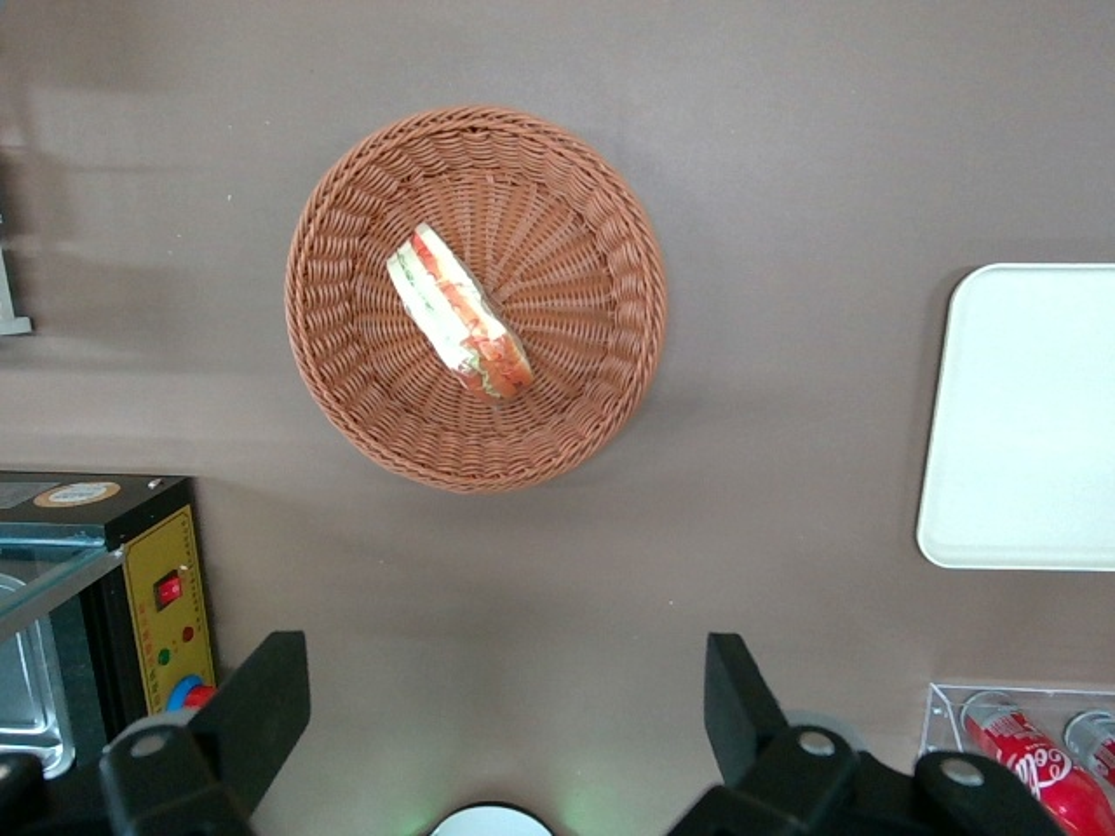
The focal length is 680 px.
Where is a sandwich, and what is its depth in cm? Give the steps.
Location: (457, 310)
Opposite edges: (427, 338), (484, 297)
Apparent span = sqrt((484 - 427)^2 + (338 - 297)^2) = 70 px
Actual span ≈ 4.9 cm
Depth = focal length * actual span / apparent span = 680 * 4.9 / 70 = 47.6 cm
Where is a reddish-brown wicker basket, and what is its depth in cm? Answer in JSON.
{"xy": [586, 392], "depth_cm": 57.1}
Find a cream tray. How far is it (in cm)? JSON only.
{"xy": [1027, 418], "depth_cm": 57.1}
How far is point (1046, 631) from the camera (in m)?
0.623
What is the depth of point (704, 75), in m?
0.519
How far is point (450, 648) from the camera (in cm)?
66.2
